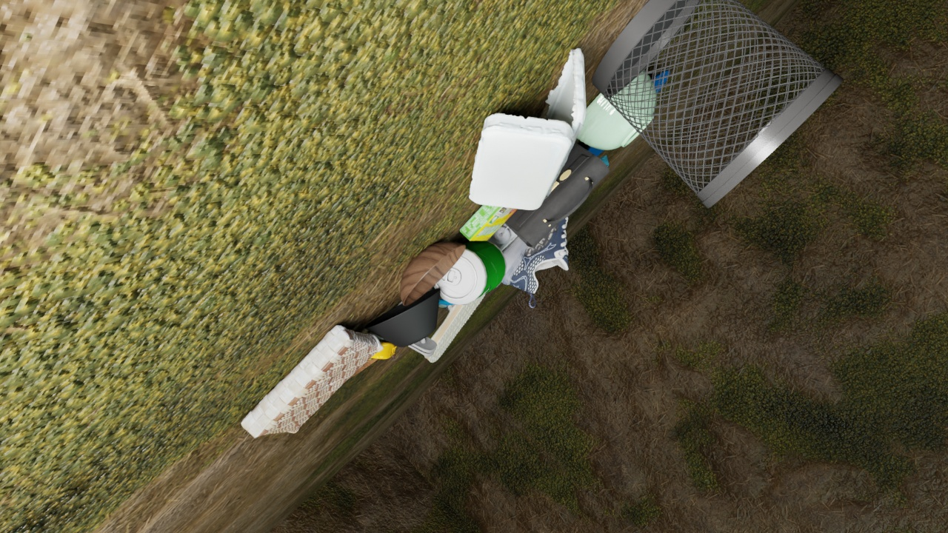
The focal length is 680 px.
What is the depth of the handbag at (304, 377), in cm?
91.5
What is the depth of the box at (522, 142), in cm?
76.9
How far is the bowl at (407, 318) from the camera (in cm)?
99.6
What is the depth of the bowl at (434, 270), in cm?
94.4
